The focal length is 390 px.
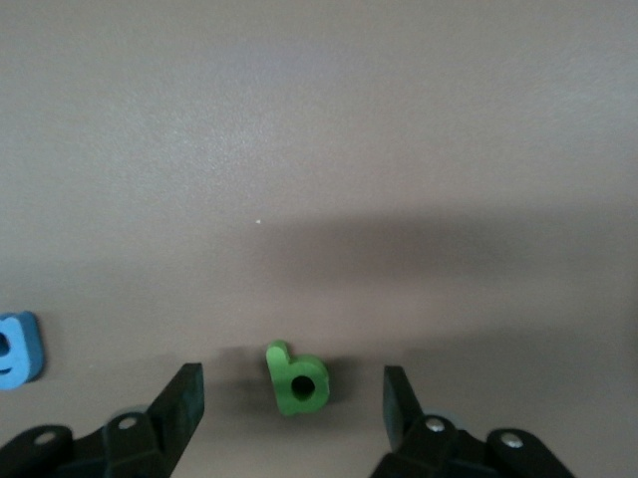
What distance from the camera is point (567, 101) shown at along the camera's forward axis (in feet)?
0.52

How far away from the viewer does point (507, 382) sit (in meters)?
0.17

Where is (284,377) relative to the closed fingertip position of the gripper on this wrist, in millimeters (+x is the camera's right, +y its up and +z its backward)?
(-5, 0, -3)

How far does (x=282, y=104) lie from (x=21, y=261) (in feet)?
0.45

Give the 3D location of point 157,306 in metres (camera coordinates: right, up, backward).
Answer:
(-0.074, -0.030, -0.174)

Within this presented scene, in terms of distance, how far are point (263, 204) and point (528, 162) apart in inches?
4.47

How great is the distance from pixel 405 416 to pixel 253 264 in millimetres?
88

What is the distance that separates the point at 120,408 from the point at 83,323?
0.04 meters

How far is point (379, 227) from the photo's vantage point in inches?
6.55

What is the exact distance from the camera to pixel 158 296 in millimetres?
173

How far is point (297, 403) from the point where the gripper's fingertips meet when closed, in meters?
0.01

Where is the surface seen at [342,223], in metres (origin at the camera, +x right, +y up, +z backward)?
(0.009, 0.007, -0.167)

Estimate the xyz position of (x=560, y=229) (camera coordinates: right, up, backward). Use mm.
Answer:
(102, 5, -164)

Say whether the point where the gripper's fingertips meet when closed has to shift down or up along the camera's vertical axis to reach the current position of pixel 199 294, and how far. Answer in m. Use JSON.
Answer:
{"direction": "up", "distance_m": 0.036}

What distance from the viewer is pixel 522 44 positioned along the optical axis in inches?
6.13

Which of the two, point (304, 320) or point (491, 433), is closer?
point (491, 433)

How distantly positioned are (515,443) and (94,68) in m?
0.20

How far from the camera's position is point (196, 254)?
0.17m

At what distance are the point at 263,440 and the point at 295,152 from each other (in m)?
0.13

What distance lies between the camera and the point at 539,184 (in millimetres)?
162

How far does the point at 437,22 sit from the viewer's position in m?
0.16

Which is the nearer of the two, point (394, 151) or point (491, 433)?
point (491, 433)

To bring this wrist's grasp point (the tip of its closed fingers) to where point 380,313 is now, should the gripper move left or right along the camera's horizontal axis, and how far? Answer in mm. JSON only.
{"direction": "right", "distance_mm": 37}

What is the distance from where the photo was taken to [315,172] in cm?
16.5
